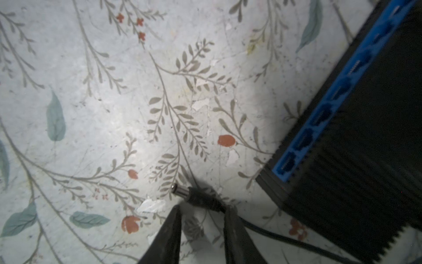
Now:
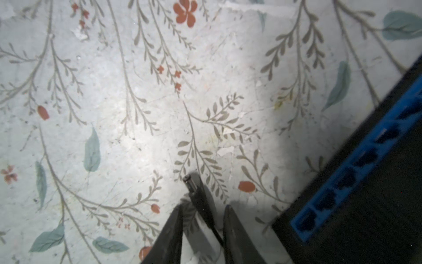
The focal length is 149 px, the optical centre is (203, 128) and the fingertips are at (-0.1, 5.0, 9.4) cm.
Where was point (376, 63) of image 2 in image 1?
out of view
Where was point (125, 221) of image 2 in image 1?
[102, 192]
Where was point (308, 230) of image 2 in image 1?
[288, 171]
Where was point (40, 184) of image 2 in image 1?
[1, 161]
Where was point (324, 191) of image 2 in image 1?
[302, 132]
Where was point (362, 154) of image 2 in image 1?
[337, 89]
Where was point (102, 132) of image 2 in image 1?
[63, 95]
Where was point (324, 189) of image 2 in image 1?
[302, 131]
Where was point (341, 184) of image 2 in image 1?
[317, 121]
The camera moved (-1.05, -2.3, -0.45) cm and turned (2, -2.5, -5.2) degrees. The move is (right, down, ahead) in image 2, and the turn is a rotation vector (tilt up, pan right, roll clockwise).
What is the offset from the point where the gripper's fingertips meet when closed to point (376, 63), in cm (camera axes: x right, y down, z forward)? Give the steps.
In image 1: out of view, so can't triangulate
Depth by eye ≈ 8.5 cm
Right of the camera ≈ 9.9 cm
Down from the camera ≈ -3.5 cm
From the fingertips = (right, down, depth) - fingertips = (9.9, -3.5, 8.5) - (-0.1, 5.0, 9.4) = (10.0, -8.5, -0.9) cm
Between the fingers? no
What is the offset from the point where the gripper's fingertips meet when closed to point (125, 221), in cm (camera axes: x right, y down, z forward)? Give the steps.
In image 1: (102, 192)
Lens distortion: small
Corrected for the turn = (102, 192) rotated by (-2, 2.5, 5.2) degrees = (104, 187)
Parallax in y = 187 - 221 = -34 px
Pixels from centre = 187 - 128 = 59 px
Depth = (focal length · move down - pixels from centre · move ahead) / parallax = (149 · (-2.3) - 59 · (-0.45)) / (-34) = (-342.7 - (-26.55)) / (-34) = -316.15 / (-34) = 9.3 cm
Right of the camera ≈ -4.9 cm
Down from the camera ≈ 5.4 cm
From the fingertips = (right, down, depth) - fingertips = (-4.9, 5.4, 9.3) - (-0.1, 5.0, 9.4) = (-4.8, 0.4, -0.1) cm
Between the fingers? maybe
